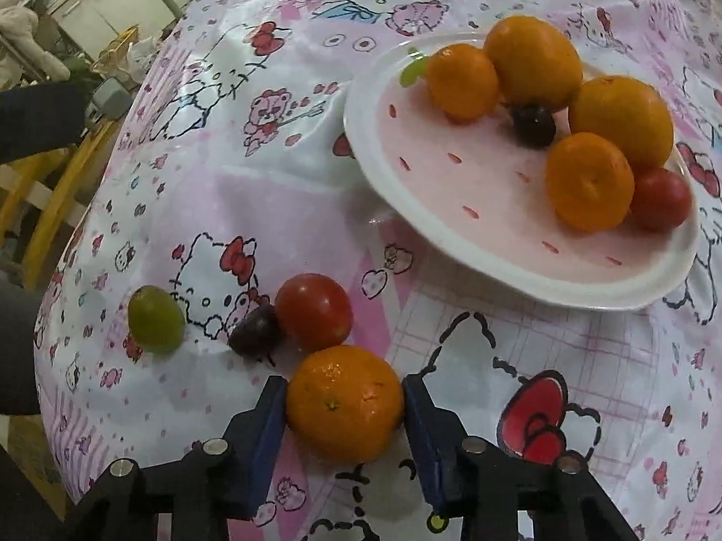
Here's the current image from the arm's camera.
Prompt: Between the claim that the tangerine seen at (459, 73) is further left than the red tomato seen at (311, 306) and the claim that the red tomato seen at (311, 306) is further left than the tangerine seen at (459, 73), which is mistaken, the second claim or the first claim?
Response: the first claim

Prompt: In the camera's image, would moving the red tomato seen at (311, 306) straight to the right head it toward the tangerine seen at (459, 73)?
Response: yes

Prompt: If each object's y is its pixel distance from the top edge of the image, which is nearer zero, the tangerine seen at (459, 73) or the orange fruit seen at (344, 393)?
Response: the tangerine

